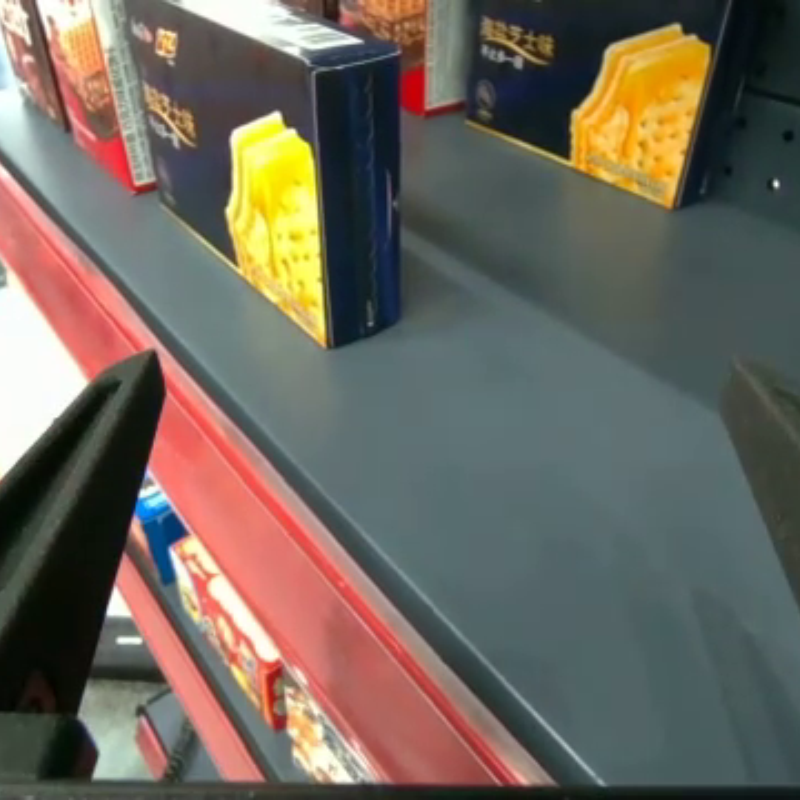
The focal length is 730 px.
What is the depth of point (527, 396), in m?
0.275
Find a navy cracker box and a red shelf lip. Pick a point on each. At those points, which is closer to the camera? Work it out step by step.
Navy cracker box: at (607, 76), depth ≈ 39.4 cm
Red shelf lip: at (405, 710), depth ≈ 19.0 cm
Depths: 19.0 < 39.4
Closer to the camera: red shelf lip
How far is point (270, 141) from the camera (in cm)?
26.7
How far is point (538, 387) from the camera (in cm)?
27.9
